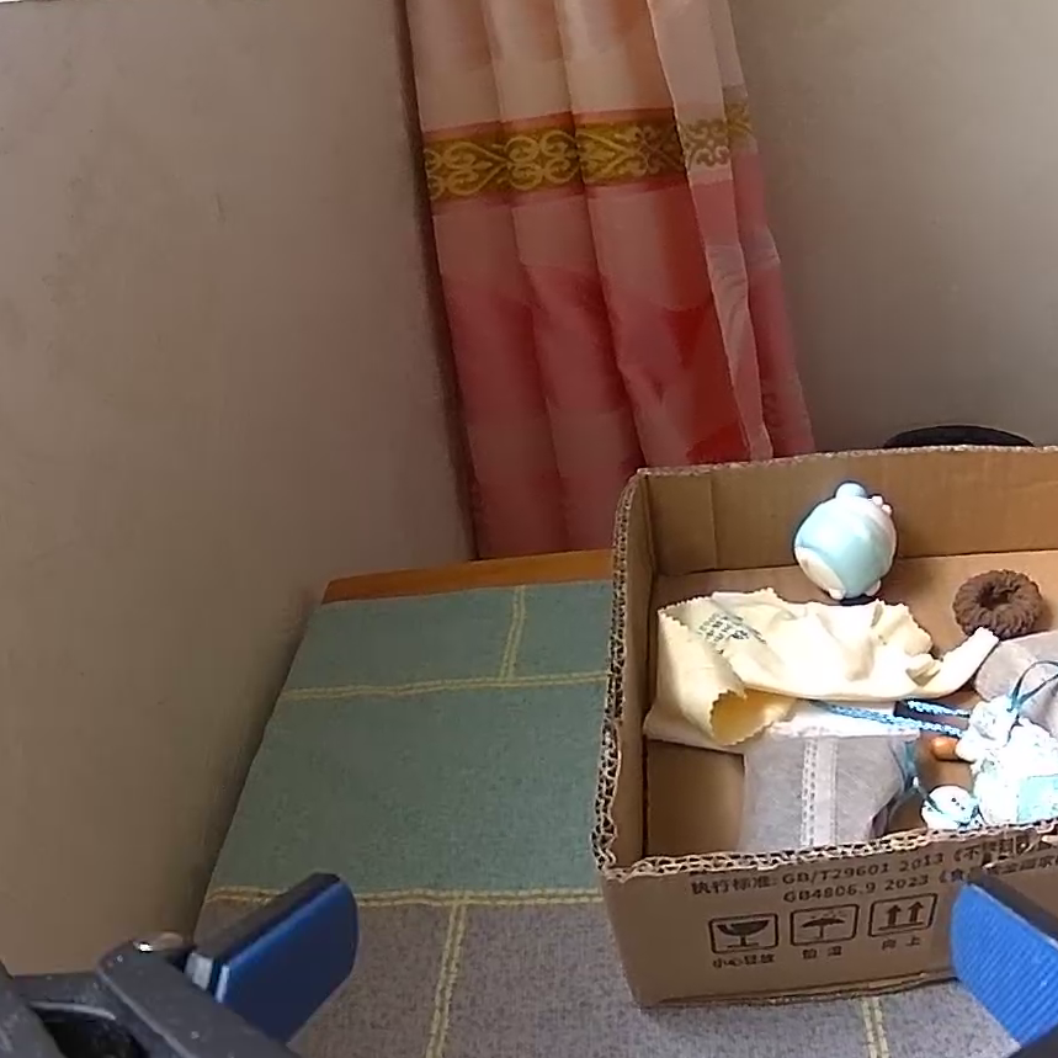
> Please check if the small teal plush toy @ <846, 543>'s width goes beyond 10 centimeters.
No.
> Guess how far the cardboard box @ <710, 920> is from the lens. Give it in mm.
Approximately 267 millimeters.
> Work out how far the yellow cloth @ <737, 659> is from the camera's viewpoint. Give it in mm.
Approximately 380 millimeters.
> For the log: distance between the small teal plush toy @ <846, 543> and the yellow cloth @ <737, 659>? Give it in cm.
Approximately 9.3 centimeters.
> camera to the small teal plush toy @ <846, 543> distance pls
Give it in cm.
Approximately 42.7 centimeters.
